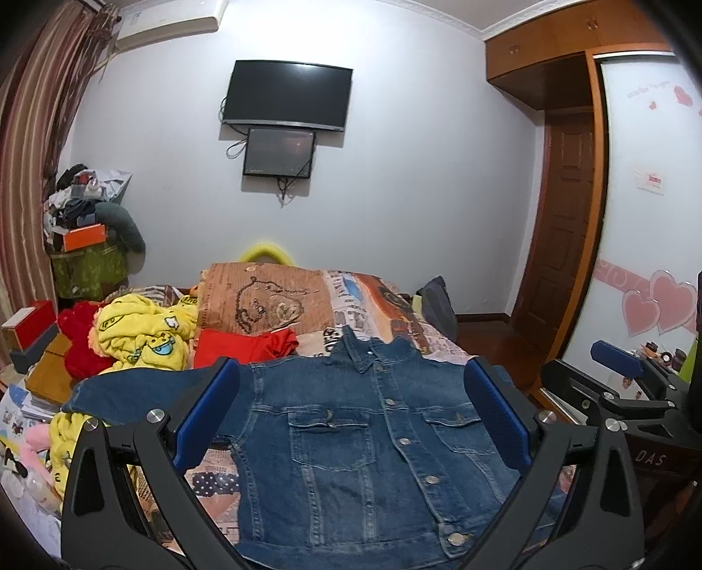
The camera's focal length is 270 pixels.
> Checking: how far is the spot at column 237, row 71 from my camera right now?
approx. 1.095 m
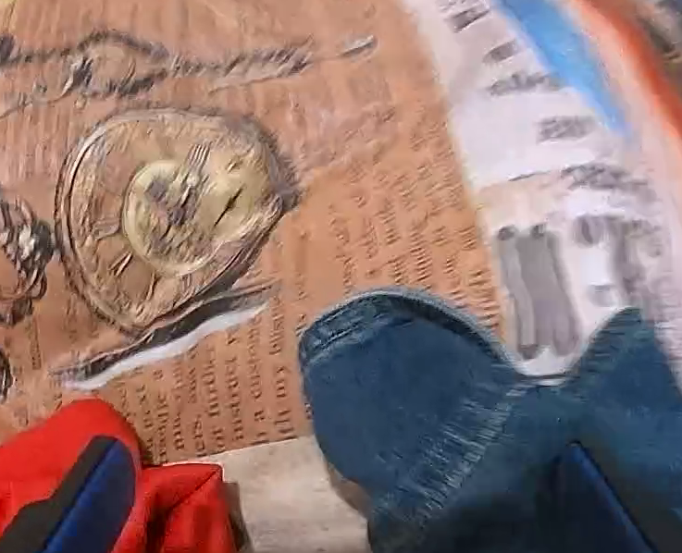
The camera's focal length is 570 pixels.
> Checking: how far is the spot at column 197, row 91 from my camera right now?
approx. 0.295 m
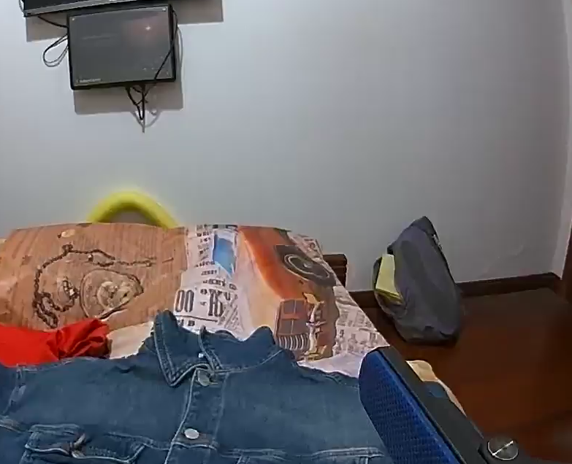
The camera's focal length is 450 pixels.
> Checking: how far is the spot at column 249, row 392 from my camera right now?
approx. 0.529 m
